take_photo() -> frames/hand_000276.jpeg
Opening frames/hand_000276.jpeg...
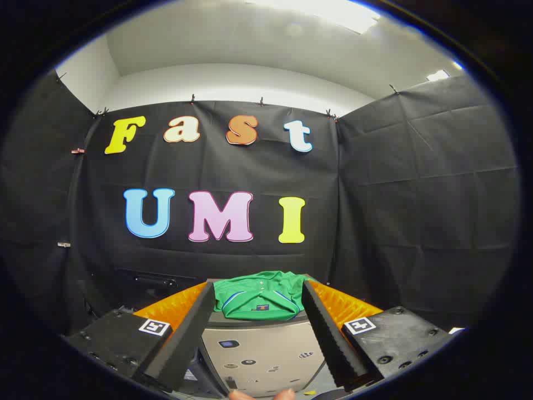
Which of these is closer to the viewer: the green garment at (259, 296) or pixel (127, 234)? the green garment at (259, 296)
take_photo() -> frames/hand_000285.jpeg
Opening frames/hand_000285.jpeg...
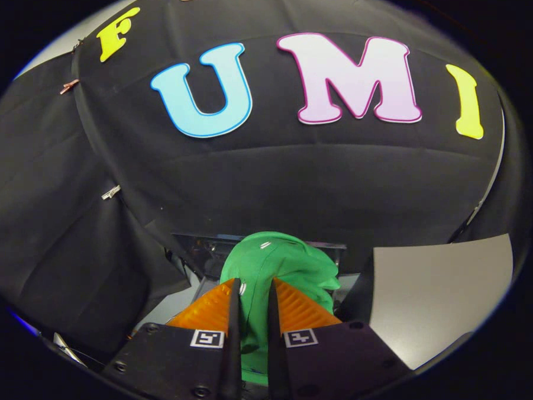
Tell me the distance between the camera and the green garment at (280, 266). around 13.7 cm
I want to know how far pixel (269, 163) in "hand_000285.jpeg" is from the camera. around 58.1 cm
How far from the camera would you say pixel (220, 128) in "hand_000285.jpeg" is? around 52.6 cm
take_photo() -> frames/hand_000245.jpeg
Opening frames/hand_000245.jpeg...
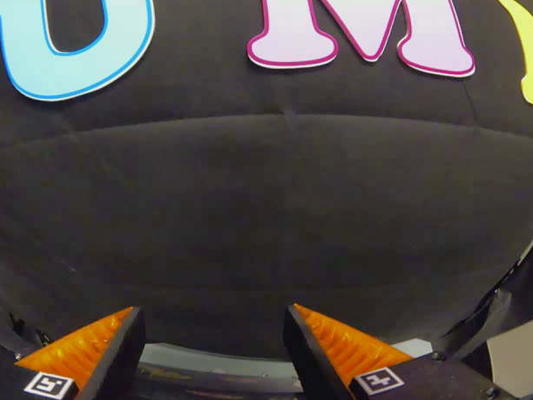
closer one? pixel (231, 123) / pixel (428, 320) pixel (231, 123)
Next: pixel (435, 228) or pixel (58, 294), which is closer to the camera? pixel (435, 228)
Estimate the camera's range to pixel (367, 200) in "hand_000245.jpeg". around 42.9 cm
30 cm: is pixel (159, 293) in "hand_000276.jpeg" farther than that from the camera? yes
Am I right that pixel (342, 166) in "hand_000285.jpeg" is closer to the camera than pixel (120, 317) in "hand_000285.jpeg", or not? yes
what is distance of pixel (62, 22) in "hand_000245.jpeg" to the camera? around 25.3 cm
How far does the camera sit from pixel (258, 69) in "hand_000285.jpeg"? around 38.8 cm
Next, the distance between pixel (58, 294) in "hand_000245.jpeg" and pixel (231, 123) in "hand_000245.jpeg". around 69.0 cm
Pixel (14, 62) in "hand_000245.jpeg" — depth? around 26.9 cm
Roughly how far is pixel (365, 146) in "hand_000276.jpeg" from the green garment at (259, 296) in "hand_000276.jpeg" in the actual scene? around 99.4 cm
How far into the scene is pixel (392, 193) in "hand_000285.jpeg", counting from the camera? around 54.2 cm
